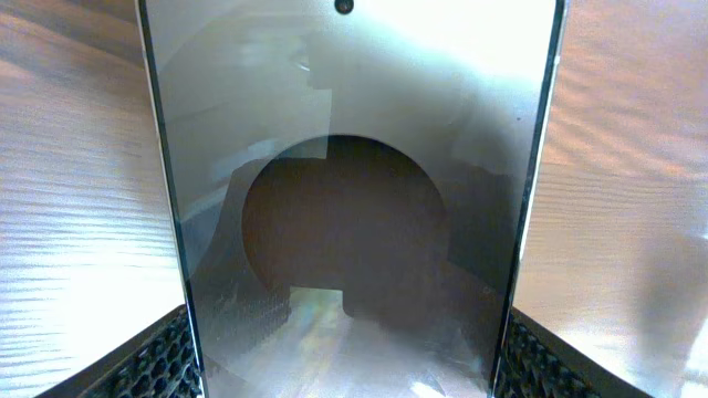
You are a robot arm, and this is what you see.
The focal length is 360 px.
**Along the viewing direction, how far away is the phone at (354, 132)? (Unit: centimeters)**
Looks like 7.1 cm.

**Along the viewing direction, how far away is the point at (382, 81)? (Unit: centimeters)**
Looks like 6.7 cm.

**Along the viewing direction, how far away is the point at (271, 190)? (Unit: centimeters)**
Looks like 7.5 cm.

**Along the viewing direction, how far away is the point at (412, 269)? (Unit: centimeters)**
Looks like 8.1 cm.

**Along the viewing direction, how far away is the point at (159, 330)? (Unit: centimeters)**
Looks like 7.7 cm.

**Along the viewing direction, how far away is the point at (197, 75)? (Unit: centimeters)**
Looks like 6.7 cm.

